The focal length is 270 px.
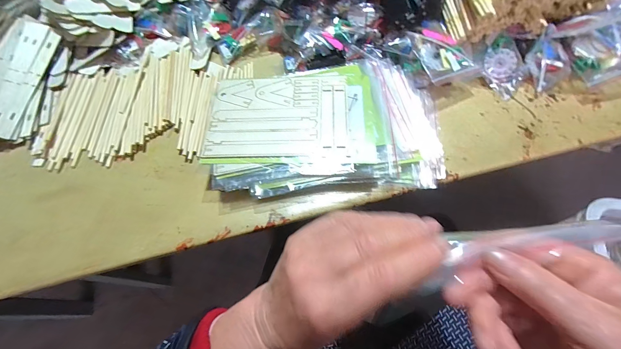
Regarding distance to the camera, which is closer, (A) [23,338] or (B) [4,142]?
(B) [4,142]

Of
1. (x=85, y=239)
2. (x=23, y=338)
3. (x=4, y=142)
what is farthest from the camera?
(x=23, y=338)

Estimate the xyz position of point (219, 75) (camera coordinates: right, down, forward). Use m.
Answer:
(-0.147, -0.159, 0.439)

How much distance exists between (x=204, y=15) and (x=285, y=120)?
29.8 cm

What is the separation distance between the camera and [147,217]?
0.339 meters

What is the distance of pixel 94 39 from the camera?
0.444 metres

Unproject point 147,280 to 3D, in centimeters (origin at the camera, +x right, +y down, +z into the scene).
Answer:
(-58.1, 37.8, 97.0)

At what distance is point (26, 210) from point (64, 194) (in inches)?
1.78

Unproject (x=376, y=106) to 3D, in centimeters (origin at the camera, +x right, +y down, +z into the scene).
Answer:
(8.6, -8.9, 35.4)

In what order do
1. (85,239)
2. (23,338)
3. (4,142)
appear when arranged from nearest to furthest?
1. (85,239)
2. (4,142)
3. (23,338)

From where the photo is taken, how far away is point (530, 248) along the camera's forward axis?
16.7 centimetres

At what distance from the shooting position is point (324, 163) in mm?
318

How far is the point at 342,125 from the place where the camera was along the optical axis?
0.336 m

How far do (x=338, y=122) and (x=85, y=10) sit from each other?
452mm

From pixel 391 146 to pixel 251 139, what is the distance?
0.564 ft

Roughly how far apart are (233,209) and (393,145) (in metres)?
0.215

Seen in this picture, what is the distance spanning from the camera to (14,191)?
1.192ft

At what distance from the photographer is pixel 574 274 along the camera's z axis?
154 millimetres

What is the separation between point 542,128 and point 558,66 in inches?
3.93

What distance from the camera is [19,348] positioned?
0.842 m

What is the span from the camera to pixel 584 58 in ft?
1.266

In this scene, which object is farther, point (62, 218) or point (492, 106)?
point (492, 106)

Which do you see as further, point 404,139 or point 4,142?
point 4,142
